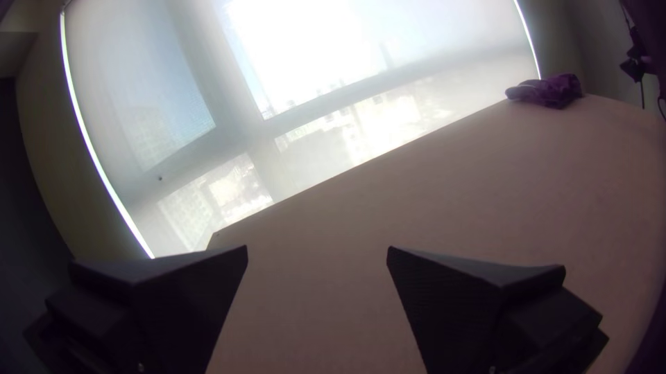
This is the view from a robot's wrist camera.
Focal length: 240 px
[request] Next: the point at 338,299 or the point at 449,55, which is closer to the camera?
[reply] the point at 338,299
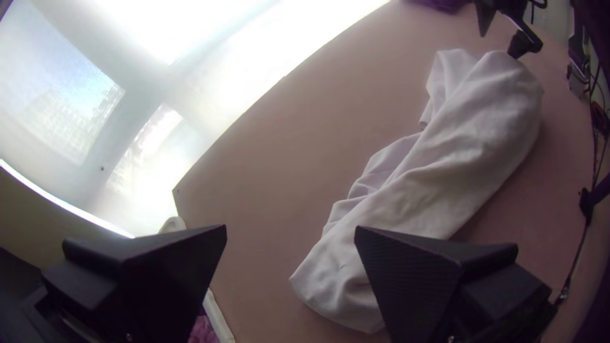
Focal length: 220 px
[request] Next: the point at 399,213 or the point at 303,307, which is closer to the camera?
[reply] the point at 399,213
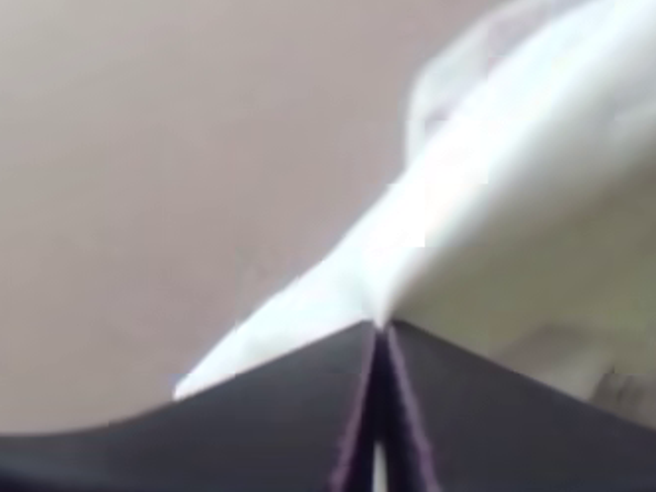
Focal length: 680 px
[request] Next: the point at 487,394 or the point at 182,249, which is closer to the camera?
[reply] the point at 487,394
